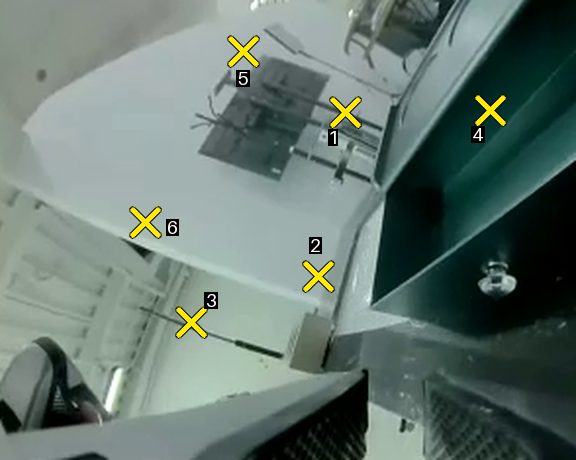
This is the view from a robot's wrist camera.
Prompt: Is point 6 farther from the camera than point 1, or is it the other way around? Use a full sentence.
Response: Comparing how far point 6 and point 1 are from the camera, the farther is point 1.

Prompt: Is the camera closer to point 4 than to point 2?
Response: Yes

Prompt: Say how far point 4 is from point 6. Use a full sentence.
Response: The distance separating point 4 and point 6 is roughly 1.41 m.

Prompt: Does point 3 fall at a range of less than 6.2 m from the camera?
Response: Yes

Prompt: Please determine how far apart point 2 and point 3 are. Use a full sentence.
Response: Point 2 and point 3 sit about 3.34 m from each other.

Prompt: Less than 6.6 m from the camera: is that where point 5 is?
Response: Yes

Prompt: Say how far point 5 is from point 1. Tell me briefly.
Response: Straight-line distance, point 5 to point 1: 1.35 m.

